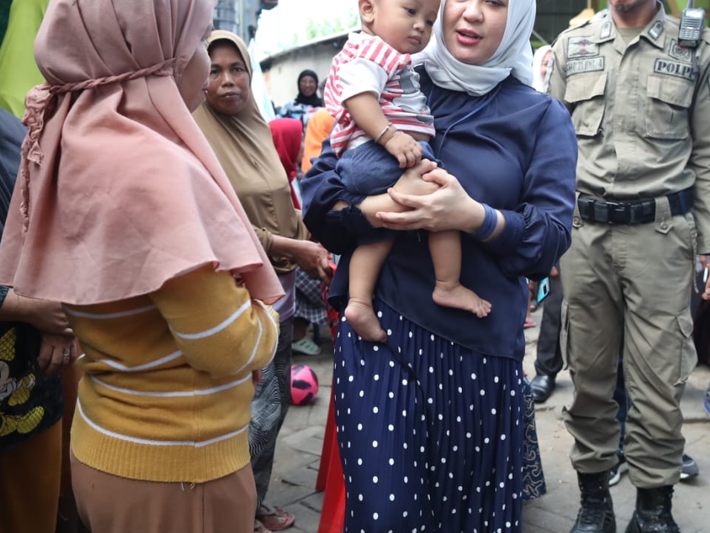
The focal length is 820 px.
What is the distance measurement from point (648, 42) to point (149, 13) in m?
2.11

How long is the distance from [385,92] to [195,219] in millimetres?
777

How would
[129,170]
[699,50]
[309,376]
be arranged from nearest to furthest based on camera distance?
1. [129,170]
2. [699,50]
3. [309,376]

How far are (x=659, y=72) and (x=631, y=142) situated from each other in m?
0.27

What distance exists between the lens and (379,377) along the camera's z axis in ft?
6.93

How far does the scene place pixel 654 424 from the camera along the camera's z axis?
9.97 ft

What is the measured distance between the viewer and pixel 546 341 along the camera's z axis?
5032 millimetres

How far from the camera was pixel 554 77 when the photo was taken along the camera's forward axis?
3329 millimetres

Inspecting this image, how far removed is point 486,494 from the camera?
2.18m

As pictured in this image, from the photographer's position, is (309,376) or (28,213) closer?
(28,213)

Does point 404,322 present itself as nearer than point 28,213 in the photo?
No

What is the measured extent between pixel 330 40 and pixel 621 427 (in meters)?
13.1

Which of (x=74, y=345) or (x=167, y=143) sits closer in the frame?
(x=167, y=143)

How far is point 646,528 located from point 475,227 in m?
1.76

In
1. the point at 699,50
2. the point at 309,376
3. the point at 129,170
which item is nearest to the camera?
the point at 129,170

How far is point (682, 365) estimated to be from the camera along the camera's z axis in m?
3.02

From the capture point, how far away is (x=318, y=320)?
5692mm

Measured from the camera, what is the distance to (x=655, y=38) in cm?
303

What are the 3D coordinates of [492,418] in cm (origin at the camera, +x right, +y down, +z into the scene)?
(36, 40, 216)

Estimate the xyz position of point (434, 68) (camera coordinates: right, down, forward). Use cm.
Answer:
(22, -54, 222)

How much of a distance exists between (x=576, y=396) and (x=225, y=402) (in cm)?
190

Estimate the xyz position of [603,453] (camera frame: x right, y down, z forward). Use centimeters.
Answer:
(97, 73, 317)

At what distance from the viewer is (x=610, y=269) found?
10.2 ft
